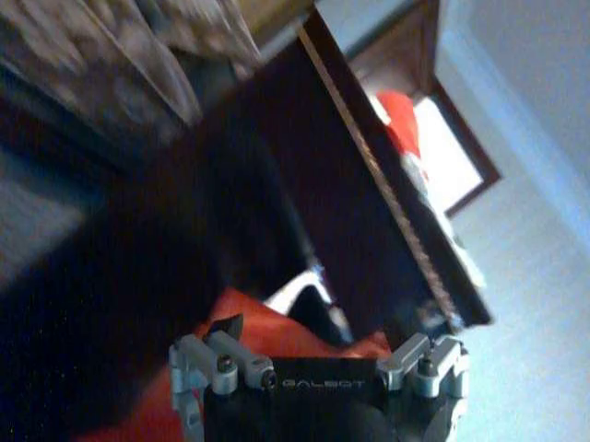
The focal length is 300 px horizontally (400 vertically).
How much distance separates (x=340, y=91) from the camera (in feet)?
1.618

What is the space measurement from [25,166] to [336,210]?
868 millimetres

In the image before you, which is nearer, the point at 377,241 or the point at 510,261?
the point at 377,241

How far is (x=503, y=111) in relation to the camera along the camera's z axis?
258.7 centimetres

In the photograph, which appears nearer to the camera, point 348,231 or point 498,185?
point 348,231

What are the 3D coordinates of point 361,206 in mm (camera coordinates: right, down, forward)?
(96, -20, 465)

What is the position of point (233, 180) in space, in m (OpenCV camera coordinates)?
(-0.115, -0.058, 0.527)

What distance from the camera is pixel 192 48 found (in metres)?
1.069

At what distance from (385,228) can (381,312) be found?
0.305ft

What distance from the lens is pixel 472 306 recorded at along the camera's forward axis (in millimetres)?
382

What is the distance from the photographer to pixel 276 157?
51.5 centimetres

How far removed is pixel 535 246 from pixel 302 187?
2661 mm

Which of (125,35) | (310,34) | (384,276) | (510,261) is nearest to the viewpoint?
(384,276)

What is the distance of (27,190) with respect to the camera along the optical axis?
814 mm

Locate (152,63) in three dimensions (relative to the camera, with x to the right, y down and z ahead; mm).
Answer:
(-394, -322, 802)

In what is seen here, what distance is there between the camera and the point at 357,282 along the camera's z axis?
0.458 metres

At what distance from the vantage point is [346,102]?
0.488 m

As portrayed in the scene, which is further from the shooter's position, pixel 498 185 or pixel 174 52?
pixel 498 185

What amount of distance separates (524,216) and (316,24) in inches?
104.74

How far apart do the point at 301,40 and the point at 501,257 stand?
2.576 metres

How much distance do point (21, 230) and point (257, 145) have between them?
68.4cm

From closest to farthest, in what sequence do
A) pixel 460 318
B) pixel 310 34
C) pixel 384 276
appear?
pixel 460 318 → pixel 384 276 → pixel 310 34

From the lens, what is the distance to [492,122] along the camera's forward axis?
2.613 metres
